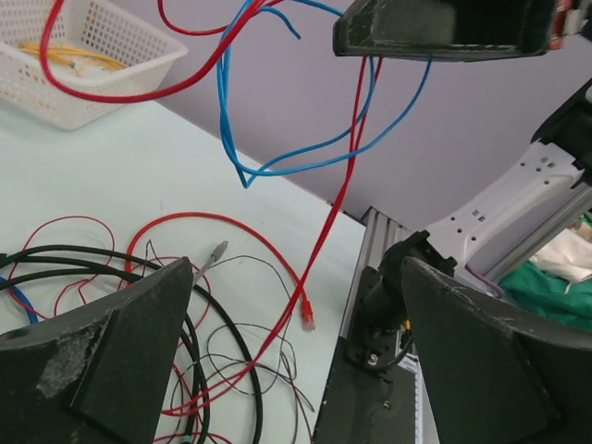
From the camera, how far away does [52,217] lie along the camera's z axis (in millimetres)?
415

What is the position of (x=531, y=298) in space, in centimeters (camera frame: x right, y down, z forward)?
(47.6, 15.1, 73.4)

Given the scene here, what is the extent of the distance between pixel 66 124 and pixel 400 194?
609mm

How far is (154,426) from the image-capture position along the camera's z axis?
112 millimetres

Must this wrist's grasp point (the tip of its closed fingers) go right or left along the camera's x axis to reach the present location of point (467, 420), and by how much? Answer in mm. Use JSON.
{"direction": "right", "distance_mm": 45}

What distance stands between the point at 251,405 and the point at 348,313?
20.6 centimetres

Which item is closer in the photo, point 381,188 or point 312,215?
point 312,215

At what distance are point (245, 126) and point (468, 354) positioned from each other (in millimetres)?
749

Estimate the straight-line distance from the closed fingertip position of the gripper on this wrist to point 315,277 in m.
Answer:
0.403

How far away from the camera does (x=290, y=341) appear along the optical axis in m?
0.441

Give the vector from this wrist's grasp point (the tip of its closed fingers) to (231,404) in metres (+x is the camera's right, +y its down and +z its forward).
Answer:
(-0.065, 0.159, 0.204)

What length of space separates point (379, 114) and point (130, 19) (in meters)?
0.528

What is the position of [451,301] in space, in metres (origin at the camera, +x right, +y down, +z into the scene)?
(0.043, 0.021, 0.101)

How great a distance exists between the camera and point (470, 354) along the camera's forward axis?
0.090 meters

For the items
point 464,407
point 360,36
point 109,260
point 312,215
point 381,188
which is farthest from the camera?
point 381,188

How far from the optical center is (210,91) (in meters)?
0.765

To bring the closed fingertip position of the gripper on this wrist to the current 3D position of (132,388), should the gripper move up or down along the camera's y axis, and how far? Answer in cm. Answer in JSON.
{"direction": "down", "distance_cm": 2.7}

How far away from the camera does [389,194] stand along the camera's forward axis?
0.769 metres

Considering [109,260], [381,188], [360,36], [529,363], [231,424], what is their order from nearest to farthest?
1. [529,363]
2. [360,36]
3. [231,424]
4. [109,260]
5. [381,188]

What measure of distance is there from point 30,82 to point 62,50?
0.877ft

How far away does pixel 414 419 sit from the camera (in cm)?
43.2

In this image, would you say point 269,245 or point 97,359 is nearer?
point 97,359

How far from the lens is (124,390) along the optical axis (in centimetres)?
9.3

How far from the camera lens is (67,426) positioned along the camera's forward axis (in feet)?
0.239

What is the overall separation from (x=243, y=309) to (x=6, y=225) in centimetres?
27.4

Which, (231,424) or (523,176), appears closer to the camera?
(231,424)

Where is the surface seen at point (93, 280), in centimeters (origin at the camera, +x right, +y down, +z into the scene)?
(-21.8, 5.9, 38.1)
